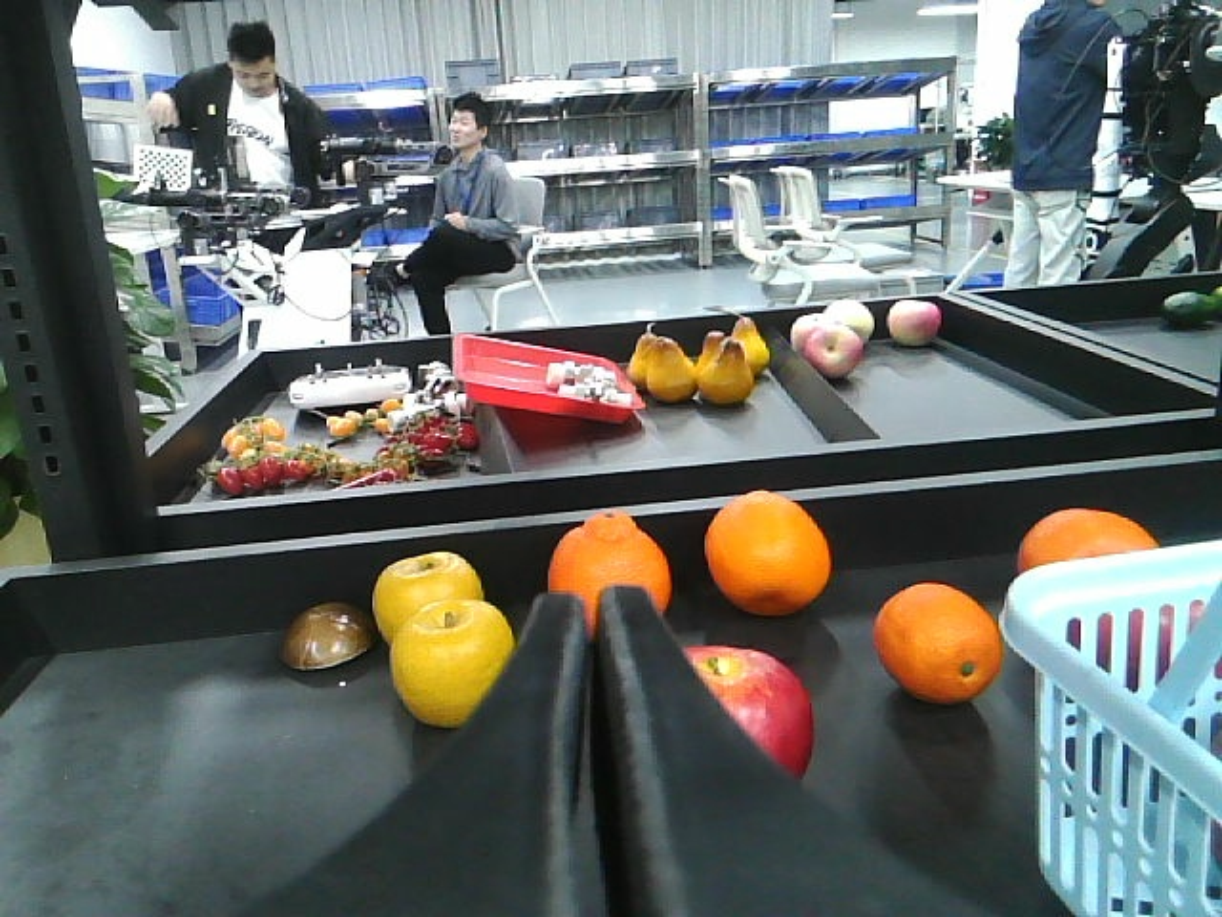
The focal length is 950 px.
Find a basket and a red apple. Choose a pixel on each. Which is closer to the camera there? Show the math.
Basket: pixel (1117, 631), depth ≈ 46.7 cm
Red apple: pixel (833, 348), depth ≈ 133.9 cm
Depths: 46.7 < 133.9
Closer to the camera: basket
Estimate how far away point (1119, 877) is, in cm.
39.4
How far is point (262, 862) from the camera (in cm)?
51.9
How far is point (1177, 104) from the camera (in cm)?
230.6
